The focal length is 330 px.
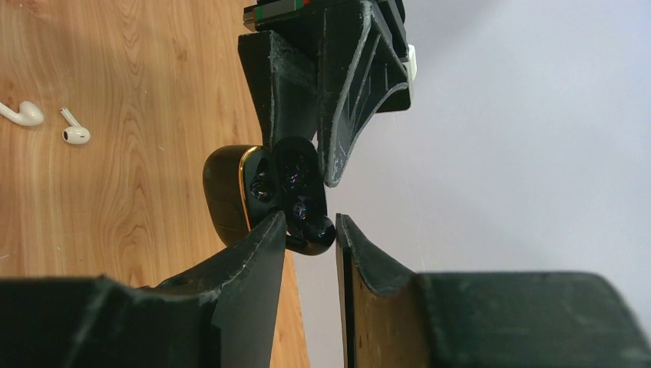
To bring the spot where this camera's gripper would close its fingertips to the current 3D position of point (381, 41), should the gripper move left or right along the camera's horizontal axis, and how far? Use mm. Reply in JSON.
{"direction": "right", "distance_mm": 37}

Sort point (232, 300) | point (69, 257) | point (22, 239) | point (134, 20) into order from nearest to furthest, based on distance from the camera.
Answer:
1. point (232, 300)
2. point (22, 239)
3. point (69, 257)
4. point (134, 20)

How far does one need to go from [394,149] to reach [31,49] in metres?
0.482

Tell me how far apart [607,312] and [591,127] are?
23.34 inches

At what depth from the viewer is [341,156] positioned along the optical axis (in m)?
0.156

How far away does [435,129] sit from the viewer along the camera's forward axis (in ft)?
1.827

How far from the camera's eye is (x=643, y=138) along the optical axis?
0.462 m

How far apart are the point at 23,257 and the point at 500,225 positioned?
22.41 inches

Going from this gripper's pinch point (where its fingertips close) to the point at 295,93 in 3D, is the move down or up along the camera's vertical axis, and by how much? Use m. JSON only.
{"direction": "up", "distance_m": 0.065}

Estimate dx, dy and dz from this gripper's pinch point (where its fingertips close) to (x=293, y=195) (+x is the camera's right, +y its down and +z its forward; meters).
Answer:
(-0.007, -0.012, 0.004)

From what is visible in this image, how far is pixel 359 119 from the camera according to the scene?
177 millimetres

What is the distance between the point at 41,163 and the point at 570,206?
633mm

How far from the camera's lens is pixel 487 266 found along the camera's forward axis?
1.701ft

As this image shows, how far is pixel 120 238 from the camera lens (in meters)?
0.301

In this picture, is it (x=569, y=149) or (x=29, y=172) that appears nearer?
(x=29, y=172)

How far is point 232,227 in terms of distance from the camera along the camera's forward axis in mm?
140

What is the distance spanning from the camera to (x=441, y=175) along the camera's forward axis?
55.0cm

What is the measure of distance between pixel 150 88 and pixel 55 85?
0.351 ft

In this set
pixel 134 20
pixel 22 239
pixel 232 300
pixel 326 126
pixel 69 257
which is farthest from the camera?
pixel 134 20

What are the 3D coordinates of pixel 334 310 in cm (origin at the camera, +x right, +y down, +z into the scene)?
(2.2, 23.4, 59.7)

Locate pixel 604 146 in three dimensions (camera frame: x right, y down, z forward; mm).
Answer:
(413, -53, 476)

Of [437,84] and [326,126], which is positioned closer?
[326,126]

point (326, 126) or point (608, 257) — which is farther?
point (608, 257)

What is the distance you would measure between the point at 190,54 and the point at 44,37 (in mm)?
195

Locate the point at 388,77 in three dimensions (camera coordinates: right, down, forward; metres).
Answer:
(0.040, -0.064, 0.201)

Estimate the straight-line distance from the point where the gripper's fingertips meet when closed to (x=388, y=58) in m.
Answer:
0.108

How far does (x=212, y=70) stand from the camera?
49.6 cm
